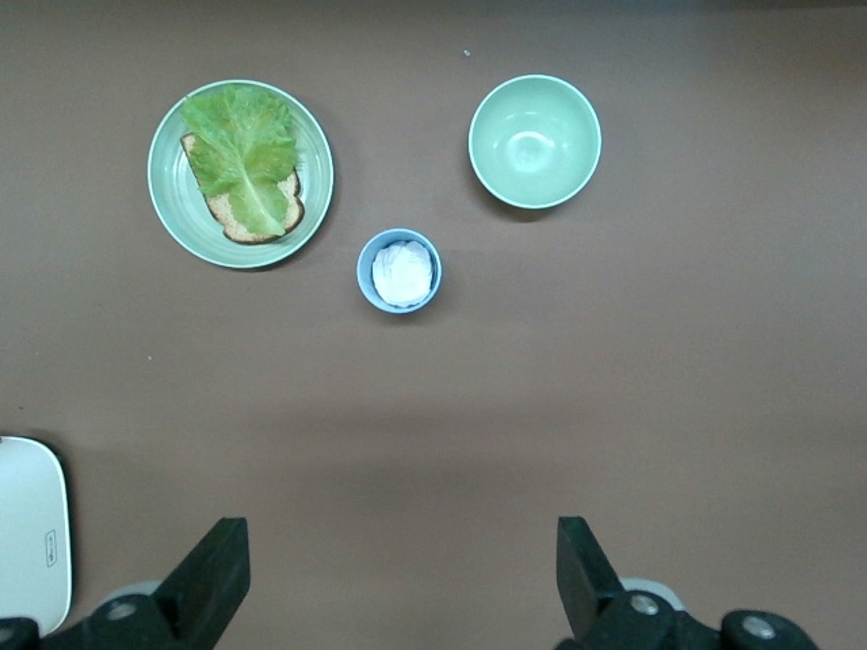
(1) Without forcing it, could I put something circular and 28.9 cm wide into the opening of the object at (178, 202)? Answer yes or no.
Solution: no
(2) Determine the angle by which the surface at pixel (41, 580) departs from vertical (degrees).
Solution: 2°
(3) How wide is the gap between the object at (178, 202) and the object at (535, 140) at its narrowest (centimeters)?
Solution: 14.7 cm
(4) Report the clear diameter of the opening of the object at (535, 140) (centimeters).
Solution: 12.4 cm
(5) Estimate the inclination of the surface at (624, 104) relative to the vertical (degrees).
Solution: 90°
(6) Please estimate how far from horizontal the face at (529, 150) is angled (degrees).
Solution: 7°
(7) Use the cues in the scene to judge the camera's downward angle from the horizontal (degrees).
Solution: 87°
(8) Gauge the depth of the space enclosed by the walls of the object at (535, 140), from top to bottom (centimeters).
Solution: 4.3 cm
